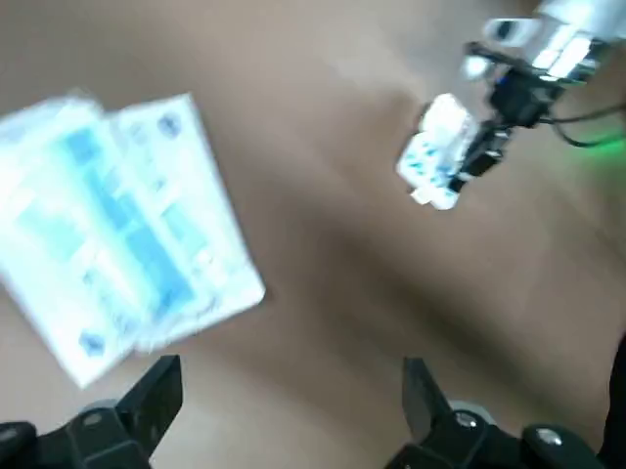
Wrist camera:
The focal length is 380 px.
**Distance of pixel (586, 331) from the lens?**
28.9 inches.

**Measure the straight-line distance from pixel (356, 56) to the box at (440, 150).**
7.4 inches.

**Tell me which of pixel (464, 387) and pixel (110, 121) sits nearer to the lens.**
Pixel (110, 121).

**Is the gap between the camera and the box at (440, 150) smaller than 10 inches?**
No.

